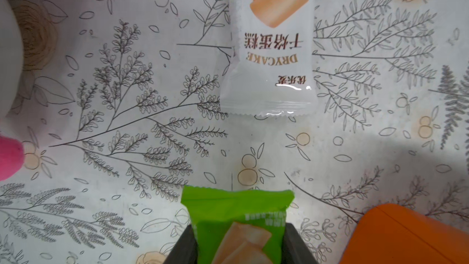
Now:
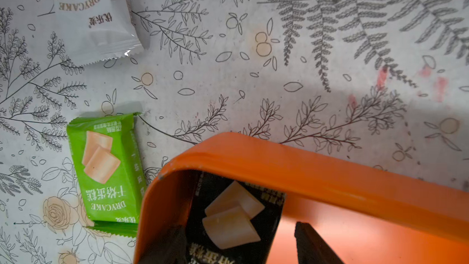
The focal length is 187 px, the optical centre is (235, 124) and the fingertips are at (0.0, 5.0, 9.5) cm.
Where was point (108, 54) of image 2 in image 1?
[274, 110]
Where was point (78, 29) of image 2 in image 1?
[259, 83]
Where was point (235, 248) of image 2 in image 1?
out of view
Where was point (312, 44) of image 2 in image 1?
[466, 135]
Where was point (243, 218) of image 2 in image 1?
out of view
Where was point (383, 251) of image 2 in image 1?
out of view
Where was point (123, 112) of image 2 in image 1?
[269, 169]
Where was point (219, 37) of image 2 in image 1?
[387, 112]
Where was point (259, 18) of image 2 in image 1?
[427, 104]
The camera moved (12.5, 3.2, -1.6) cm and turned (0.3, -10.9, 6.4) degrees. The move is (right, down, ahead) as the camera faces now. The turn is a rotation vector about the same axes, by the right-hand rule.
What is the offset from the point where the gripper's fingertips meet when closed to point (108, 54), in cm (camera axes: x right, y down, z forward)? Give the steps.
Same point in image 1: (274, 110)
Lens distortion: small
With the camera's turn undone = (274, 110) rotated by (-0.3, 10.9, -6.4) degrees = (311, 104)
Parallax in x = 311 − 108 = 203 px
Pixels from centre = 311 − 235 = 76 px
Depth = (focal length × move right − pixels from centre × move ahead) ÷ parallax = (187 × 12.5 − 76 × (-1.6)) ÷ 203 = (2337.5 − (-121.6)) ÷ 203 = 2459.1 ÷ 203 = 12.1 cm
Right of the camera ≈ -8.2 cm
Down from the camera ≈ -4.3 cm
Offset = (right, down, depth) − fingertips = (-8.2, -4.3, 12.1) − (0.0, 5.0, 9.5) = (-8.2, -9.3, 2.6) cm
Would closing now pinch that exact spot? no
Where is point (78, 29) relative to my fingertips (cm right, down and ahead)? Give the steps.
Same point in image 1: (259, 83)
Lens distortion: small
With the camera's turn undone = (259, 83) rotated by (-0.3, 10.9, -6.4) degrees = (291, 78)
Parallax in x = 291 − 78 = 213 px
Pixels from centre = 291 − 235 = 56 px
Depth = (focal length × move right − pixels from centre × move ahead) ÷ parallax = (187 × 12.5 − 56 × (-1.6)) ÷ 213 = (2337.5 − (-89.6)) ÷ 213 = 2427.1 ÷ 213 = 11.4 cm
Right of the camera ≈ -9.6 cm
Down from the camera ≈ -5.5 cm
Offset = (right, down, depth) − fingertips = (-9.6, -5.5, 11.4) − (0.0, 5.0, 9.5) = (-9.6, -10.5, 1.9) cm
Would closing now pinch that exact spot? no
